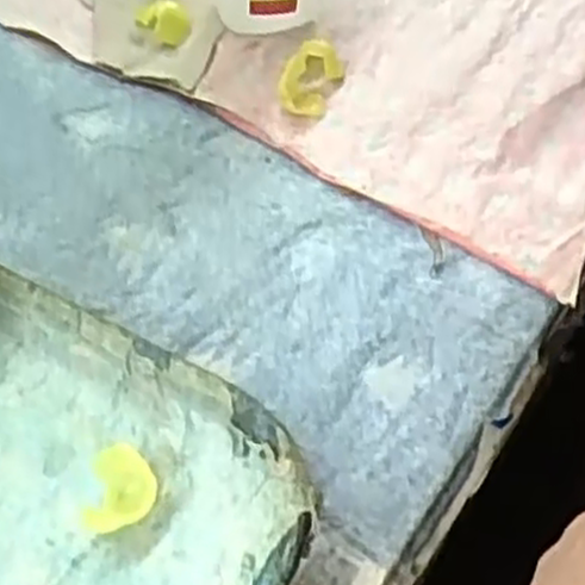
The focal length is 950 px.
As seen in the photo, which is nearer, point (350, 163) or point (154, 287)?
point (154, 287)

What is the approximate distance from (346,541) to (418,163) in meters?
0.147

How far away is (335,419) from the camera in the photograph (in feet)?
0.941

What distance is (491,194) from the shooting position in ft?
1.111

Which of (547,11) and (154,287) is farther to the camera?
(547,11)

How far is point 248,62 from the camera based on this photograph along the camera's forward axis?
38.1 centimetres

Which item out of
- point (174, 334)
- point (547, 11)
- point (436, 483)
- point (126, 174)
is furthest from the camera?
point (547, 11)

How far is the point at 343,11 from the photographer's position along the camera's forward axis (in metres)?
0.396

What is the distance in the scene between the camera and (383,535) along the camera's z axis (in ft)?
0.871

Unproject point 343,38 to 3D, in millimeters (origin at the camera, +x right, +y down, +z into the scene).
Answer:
(21, -104, 390)

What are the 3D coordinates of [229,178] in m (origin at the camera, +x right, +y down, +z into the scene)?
(-0.023, -0.041, 0.345)

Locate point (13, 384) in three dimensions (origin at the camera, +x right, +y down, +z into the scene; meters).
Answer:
(-0.083, 0.027, 0.290)

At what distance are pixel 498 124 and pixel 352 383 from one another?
0.127 m

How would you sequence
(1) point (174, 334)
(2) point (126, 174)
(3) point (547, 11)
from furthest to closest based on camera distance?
(3) point (547, 11), (2) point (126, 174), (1) point (174, 334)

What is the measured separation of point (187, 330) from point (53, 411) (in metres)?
0.048

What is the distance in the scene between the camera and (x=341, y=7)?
39.6 cm

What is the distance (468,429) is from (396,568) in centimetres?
4.8

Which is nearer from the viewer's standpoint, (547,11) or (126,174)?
(126,174)

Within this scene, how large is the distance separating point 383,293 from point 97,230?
10.0cm

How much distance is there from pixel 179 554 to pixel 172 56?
0.205m

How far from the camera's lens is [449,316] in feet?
1.011

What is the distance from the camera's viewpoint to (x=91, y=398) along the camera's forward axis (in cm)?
28.4

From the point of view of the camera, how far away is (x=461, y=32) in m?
0.386
